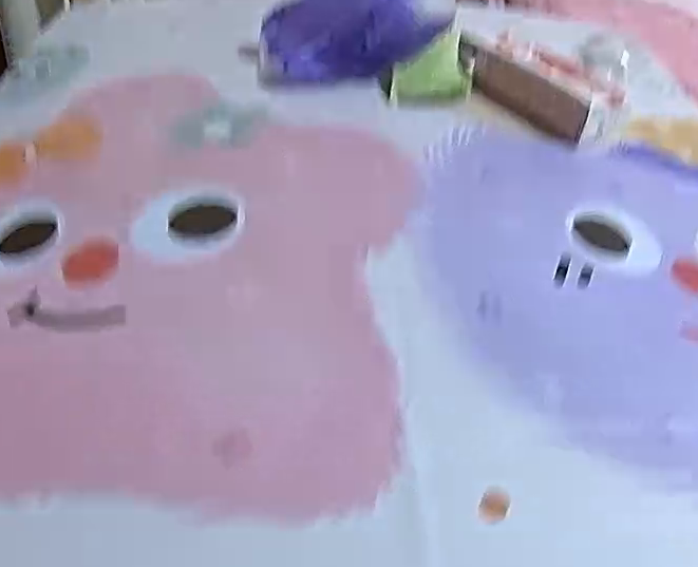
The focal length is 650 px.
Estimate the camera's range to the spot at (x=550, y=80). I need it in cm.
48.9 cm.
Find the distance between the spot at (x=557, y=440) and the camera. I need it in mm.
301 mm.
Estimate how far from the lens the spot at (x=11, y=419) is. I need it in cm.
29.3 cm.
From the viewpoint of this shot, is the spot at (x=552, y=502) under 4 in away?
No.
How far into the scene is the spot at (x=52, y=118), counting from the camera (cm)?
49.3 cm.
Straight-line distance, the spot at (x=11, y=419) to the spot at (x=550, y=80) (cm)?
44.1 cm.
